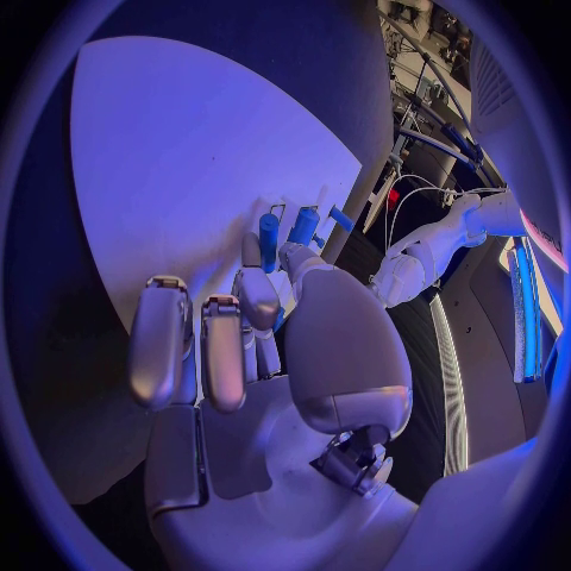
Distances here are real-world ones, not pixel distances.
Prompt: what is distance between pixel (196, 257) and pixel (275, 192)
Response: About 76mm.

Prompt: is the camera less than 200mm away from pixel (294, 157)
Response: Yes.

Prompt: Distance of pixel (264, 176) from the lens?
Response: About 107mm.

